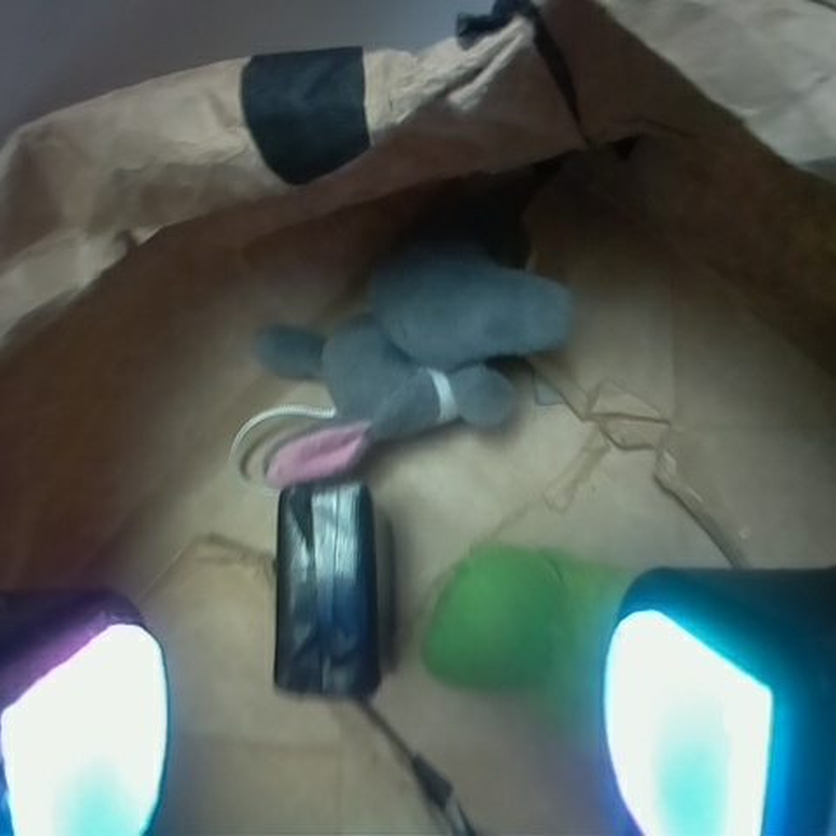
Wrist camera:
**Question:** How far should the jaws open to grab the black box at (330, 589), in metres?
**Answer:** 0.023

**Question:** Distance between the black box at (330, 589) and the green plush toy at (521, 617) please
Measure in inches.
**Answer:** 1.8

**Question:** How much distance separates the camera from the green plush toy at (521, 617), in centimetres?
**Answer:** 13.1

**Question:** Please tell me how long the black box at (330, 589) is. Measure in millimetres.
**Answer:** 47

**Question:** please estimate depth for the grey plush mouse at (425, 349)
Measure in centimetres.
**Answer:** 13.7

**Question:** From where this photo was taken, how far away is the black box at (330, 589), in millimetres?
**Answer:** 127

